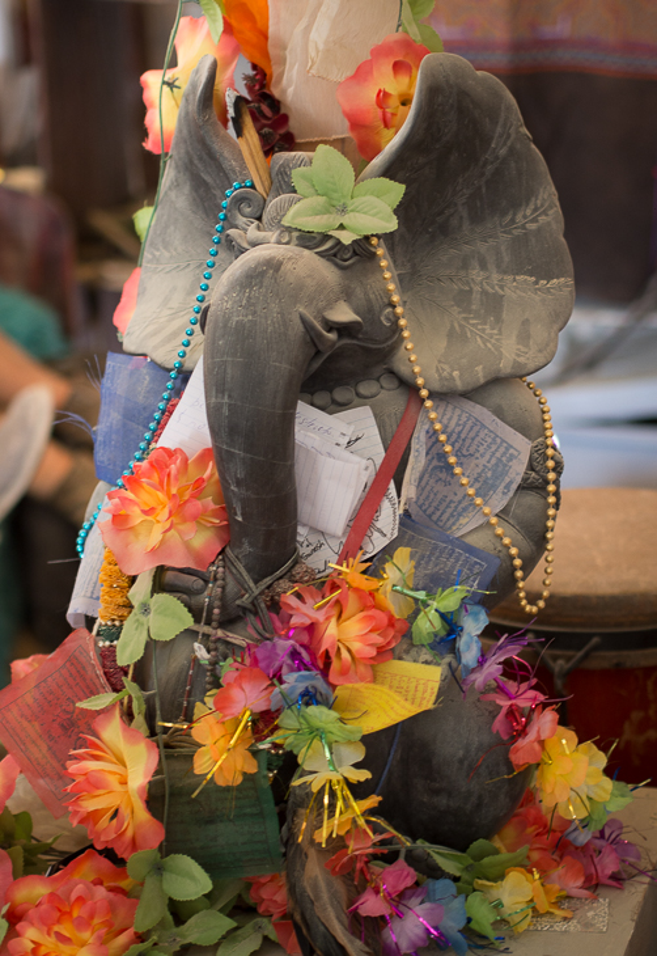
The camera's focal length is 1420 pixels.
- Does the stone elephant statue fit in 600 mm of space side to side?
1: No
2: Yes
- 2
- Okay, and how long is the stone elephant statue?
1: 65 mm
2: 139 mm
3: 300 mm
4: 645 mm
- 4
- Quick one: depth of the stone elephant statue?
1: 597 mm
2: 1022 mm
- 2
- Looking at the picture, what's the actual width of the turquoise beaded necklace @ <176, 366>?
- 6 mm
